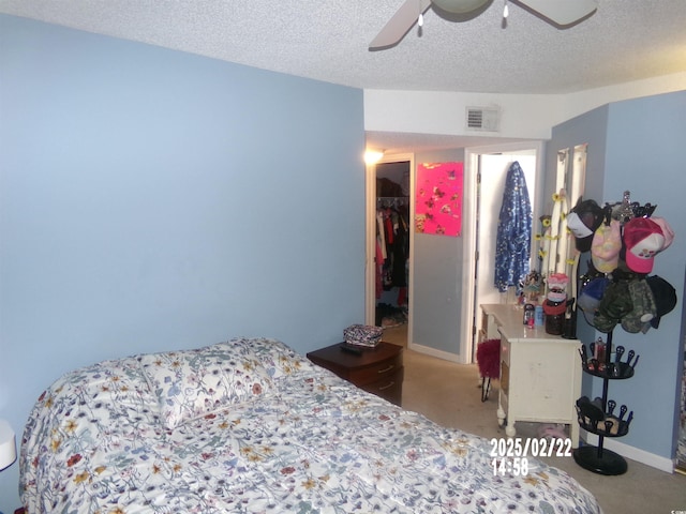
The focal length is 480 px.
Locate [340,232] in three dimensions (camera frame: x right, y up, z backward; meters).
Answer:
(-0.02, 0.18, -3.52)

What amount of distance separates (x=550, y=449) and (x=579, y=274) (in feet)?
3.92

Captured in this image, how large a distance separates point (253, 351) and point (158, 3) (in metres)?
1.77

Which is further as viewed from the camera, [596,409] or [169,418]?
[596,409]

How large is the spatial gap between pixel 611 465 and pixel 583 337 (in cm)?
80

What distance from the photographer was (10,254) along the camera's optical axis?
7.04ft

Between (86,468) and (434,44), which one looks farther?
(434,44)

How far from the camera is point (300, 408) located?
235 centimetres

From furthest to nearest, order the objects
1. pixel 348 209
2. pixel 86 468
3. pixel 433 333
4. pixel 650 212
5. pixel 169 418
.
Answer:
pixel 433 333, pixel 348 209, pixel 650 212, pixel 169 418, pixel 86 468

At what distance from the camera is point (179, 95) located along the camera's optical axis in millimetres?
2625

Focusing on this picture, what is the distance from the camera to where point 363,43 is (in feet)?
8.29

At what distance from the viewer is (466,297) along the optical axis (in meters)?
4.70

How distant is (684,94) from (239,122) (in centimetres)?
257

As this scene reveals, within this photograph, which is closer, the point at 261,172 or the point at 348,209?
the point at 261,172

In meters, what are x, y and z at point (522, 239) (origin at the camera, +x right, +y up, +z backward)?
(1.74, 0.17, -4.68)

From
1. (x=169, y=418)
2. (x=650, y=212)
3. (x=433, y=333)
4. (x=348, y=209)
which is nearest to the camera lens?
(x=169, y=418)

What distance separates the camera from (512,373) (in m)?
3.20

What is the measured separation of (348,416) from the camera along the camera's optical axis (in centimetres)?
228

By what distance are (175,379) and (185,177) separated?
1.09 m

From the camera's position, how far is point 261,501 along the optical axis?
1666mm

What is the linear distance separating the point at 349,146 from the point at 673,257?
218 cm

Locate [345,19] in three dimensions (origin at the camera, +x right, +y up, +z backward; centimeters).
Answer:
(1, 108, -220)

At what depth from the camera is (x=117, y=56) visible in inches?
94.3
